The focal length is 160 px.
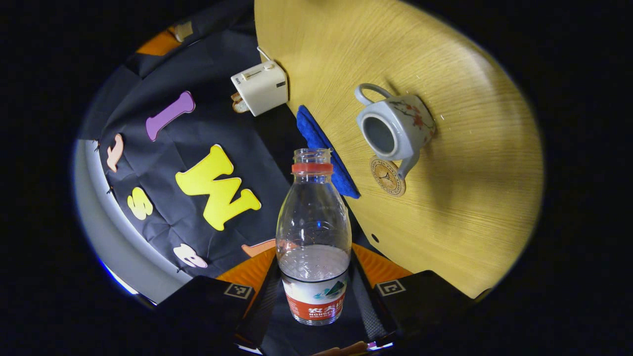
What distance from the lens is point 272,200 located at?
1.956ft

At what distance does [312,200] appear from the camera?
93 millimetres

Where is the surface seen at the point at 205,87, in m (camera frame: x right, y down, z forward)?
(-0.461, -0.448, 0.427)

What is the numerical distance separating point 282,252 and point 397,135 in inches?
4.63

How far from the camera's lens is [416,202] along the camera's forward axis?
8.12 inches

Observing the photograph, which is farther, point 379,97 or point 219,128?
point 219,128

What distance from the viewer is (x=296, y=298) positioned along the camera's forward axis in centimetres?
8.8

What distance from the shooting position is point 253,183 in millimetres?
571

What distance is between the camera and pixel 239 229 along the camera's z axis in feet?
1.986

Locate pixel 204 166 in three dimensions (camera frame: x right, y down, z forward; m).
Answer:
(-0.448, -0.065, 0.521)

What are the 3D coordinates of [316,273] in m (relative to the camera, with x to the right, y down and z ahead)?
(0.000, 0.066, 0.084)

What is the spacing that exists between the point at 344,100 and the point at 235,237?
72.0 cm

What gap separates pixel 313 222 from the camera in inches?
3.49

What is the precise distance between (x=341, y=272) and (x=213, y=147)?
0.638m

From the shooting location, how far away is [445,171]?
12.1 cm

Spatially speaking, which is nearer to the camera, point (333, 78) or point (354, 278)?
point (354, 278)

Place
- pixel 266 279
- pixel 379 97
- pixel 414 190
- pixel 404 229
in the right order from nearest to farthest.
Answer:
pixel 266 279 → pixel 379 97 → pixel 414 190 → pixel 404 229

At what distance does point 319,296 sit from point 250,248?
0.684 metres

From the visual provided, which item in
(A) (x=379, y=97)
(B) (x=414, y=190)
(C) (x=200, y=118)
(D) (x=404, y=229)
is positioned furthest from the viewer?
(C) (x=200, y=118)

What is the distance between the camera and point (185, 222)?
0.548 metres

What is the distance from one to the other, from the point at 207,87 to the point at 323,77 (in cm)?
56.9

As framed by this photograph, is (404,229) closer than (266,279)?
No

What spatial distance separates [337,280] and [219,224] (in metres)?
0.676
